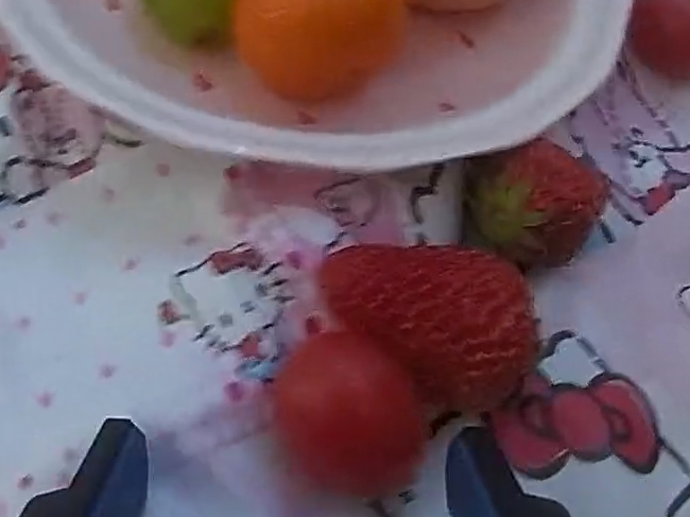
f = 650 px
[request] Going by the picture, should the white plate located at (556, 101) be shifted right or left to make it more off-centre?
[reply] right
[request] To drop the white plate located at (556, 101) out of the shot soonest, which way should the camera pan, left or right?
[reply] left
